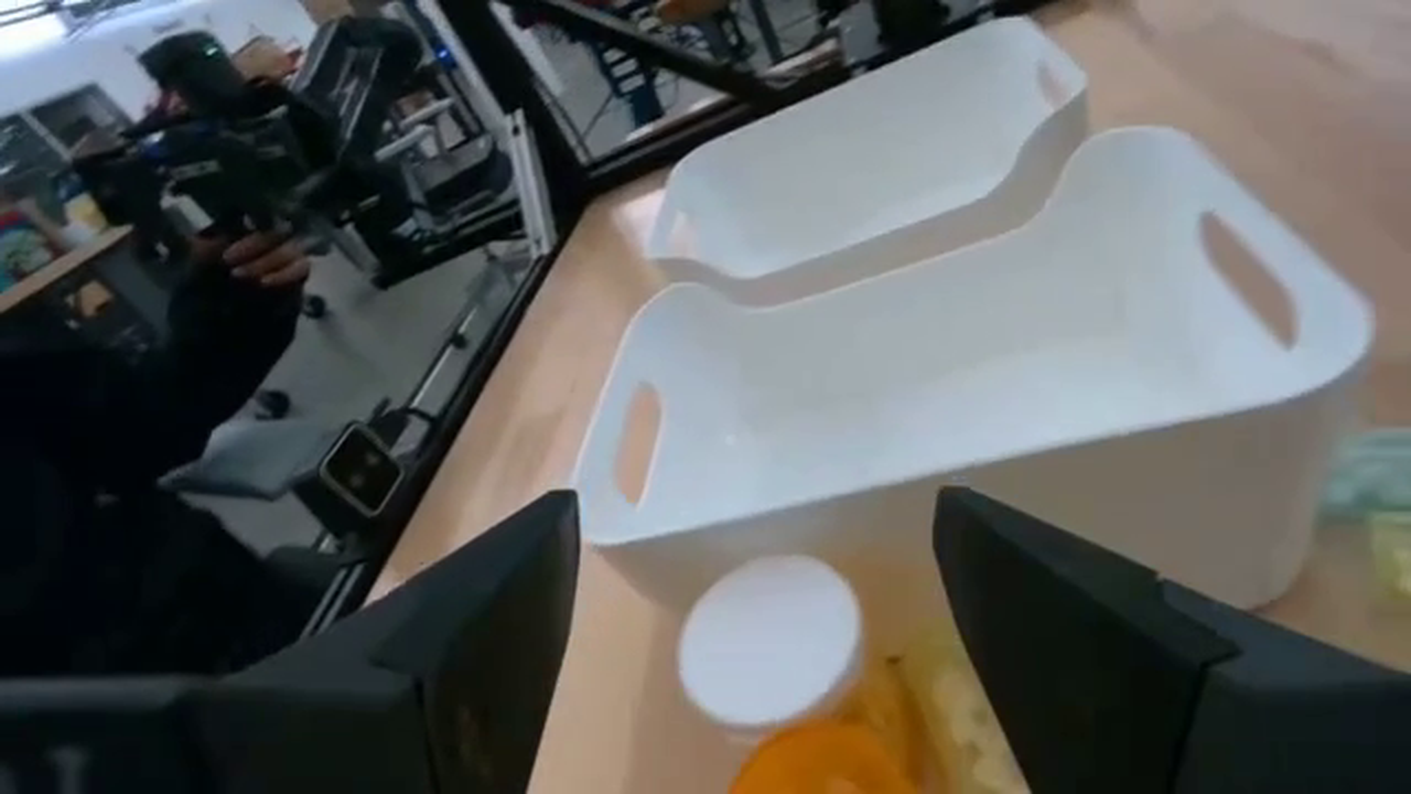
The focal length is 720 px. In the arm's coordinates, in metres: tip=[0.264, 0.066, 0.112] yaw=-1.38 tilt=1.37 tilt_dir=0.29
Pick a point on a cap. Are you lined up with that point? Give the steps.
Cap: at (768, 636)
Spot straight below the gripper: (904, 744)
Gap right in the image ≈ -0.025 m
Gap up in the image ≈ 0.030 m
Image right, in the arm's axes = (cos(yaw), sin(yaw)) = (cos(-1.38), sin(-1.38)) = (0.190, -0.982)
Image up, in the arm's axes = (-sin(yaw), cos(yaw)) = (0.982, 0.190)
Move = gap right × image right + gap up × image up = -0.025 × (0.190, -0.982) + 0.030 × (0.982, 0.190) = (0.025, 0.030) m
Target = tip + move = (0.264, 0.066) + (0.025, 0.030) = (0.289, 0.096) m
Distance to move = √(0.025² + 0.030²) = 0.039 m
Lined up (within 0.02 m)? 0.039 ≥ 0.02, so no
